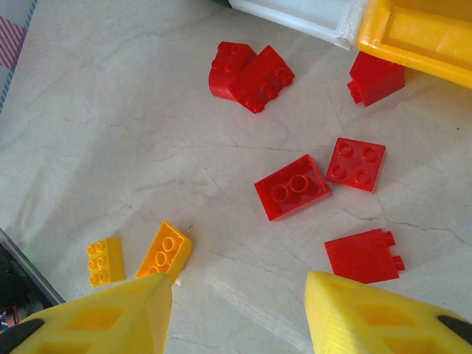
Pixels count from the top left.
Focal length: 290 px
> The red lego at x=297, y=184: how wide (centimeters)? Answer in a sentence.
A grasp on the red lego at x=297, y=184 requires a jaw opening of about 3.1 cm.
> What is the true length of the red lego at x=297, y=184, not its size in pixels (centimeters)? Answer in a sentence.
Judging from the image, the red lego at x=297, y=184 is about 4.9 cm long.
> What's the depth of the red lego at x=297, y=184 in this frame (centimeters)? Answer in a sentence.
Looking through the camera, the red lego at x=297, y=184 is about 21.3 cm away.
